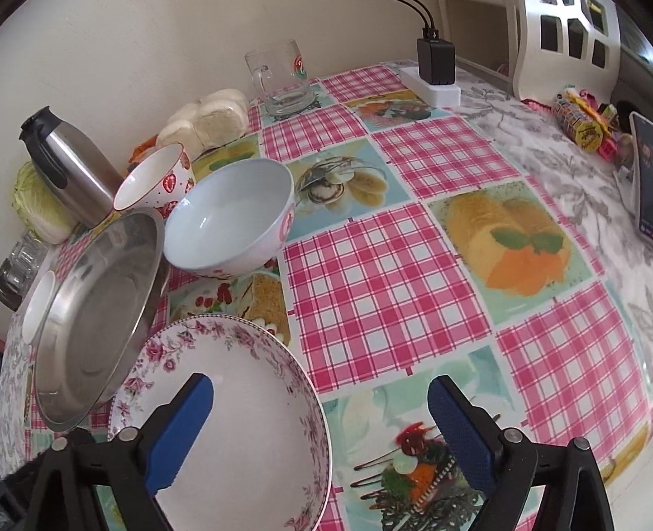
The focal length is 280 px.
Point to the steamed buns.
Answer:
(209, 120)

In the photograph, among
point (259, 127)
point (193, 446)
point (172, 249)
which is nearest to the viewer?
point (193, 446)

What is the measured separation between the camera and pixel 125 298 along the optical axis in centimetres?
21.4

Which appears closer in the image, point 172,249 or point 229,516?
point 229,516

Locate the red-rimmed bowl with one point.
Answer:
(155,181)

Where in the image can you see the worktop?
(386, 276)

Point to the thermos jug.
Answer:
[71,172]

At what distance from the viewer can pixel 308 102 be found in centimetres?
39.2

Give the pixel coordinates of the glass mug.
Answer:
[279, 82]

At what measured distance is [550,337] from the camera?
13.8 centimetres

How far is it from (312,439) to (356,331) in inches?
2.92

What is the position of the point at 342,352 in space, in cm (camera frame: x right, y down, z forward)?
(1.1, 5.5, 17.0)

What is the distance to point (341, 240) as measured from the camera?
22.1cm

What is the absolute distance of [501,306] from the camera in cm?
16.1

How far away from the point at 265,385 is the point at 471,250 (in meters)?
0.174

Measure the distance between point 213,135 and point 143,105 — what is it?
0.935 feet

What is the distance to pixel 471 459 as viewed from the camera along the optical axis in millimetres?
59

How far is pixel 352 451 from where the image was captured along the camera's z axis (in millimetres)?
134

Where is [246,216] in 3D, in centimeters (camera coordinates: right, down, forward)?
(-6.7, -4.2, 22.6)

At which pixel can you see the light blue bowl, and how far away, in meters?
[230,222], 0.227 meters

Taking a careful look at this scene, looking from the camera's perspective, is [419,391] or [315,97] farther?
[315,97]

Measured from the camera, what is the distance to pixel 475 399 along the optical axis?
0.436 ft

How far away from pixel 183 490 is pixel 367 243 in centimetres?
23.3
